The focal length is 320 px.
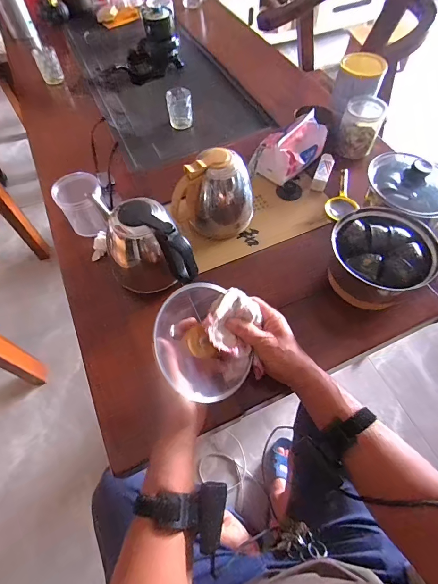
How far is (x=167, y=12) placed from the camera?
0.89m

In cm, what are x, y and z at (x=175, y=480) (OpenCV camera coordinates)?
(-5.3, 23.0, 39.5)

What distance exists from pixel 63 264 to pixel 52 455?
804 millimetres

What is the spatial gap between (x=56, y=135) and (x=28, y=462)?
103.5cm

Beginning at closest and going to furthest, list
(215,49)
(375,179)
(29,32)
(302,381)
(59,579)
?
(302,381) < (375,179) < (59,579) < (29,32) < (215,49)

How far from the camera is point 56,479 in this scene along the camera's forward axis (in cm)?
107.4

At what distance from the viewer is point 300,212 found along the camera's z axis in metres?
0.69

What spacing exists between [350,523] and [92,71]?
1.33 metres

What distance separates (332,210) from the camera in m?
0.66

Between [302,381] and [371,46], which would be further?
[371,46]

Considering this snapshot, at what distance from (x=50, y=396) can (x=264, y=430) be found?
763mm

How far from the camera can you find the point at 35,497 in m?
1.06

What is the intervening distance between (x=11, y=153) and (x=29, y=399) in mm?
1639

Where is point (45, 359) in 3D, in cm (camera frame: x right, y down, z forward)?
(-64.7, 25.2, 120.4)

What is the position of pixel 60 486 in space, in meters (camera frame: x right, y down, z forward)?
(-0.523, 0.642, 1.069)

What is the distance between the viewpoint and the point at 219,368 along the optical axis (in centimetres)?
48.3

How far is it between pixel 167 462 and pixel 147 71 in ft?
3.50

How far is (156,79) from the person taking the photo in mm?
994

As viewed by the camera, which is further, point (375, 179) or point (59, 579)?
point (59, 579)

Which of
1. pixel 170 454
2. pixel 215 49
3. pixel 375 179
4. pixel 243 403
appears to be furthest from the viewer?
pixel 215 49

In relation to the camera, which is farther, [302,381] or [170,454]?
[302,381]

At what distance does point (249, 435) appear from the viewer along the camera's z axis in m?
1.10

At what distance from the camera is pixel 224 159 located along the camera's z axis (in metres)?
0.55
